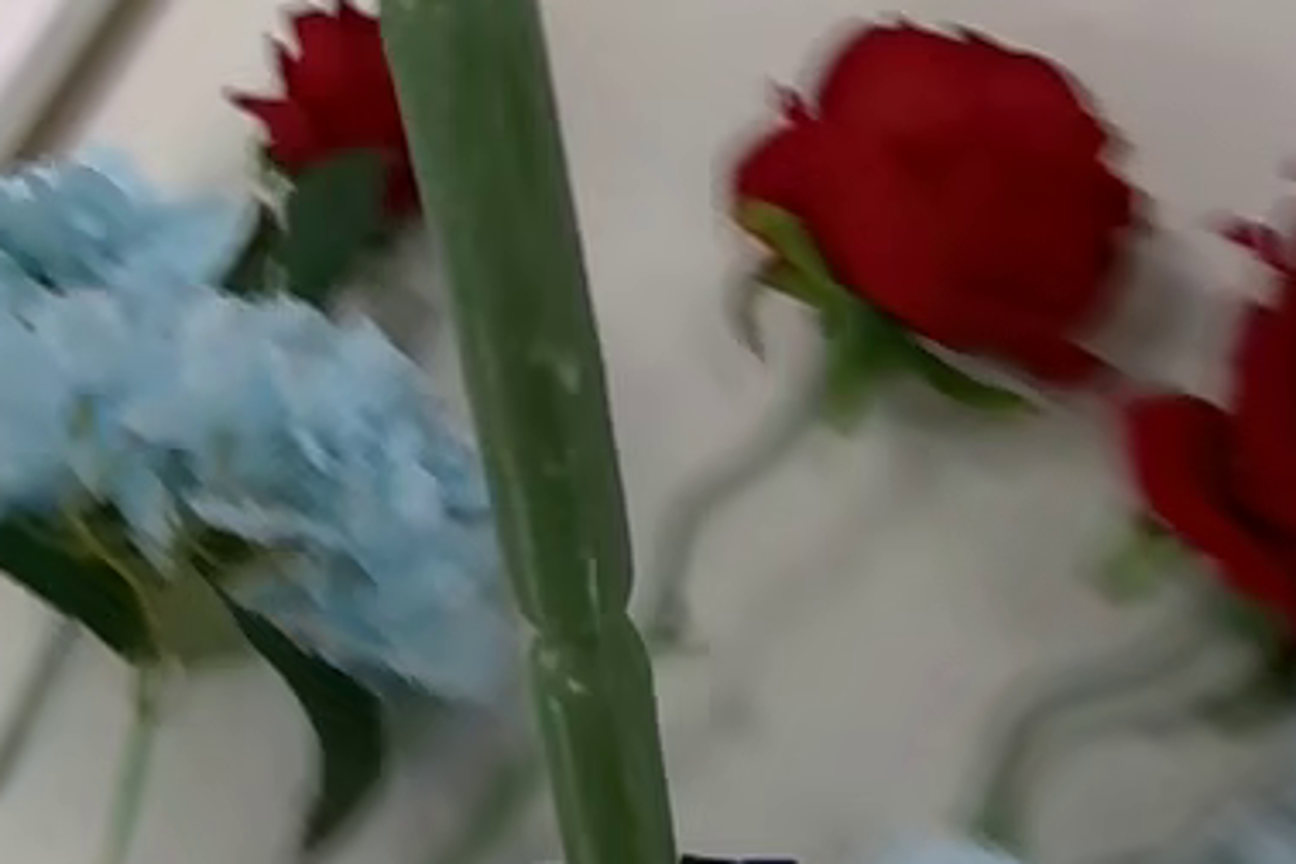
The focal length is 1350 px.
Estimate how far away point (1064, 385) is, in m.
0.294
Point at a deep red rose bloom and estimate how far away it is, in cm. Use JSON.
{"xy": [944, 186], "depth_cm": 26.8}
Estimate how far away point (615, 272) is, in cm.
39.5
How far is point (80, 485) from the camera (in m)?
0.388
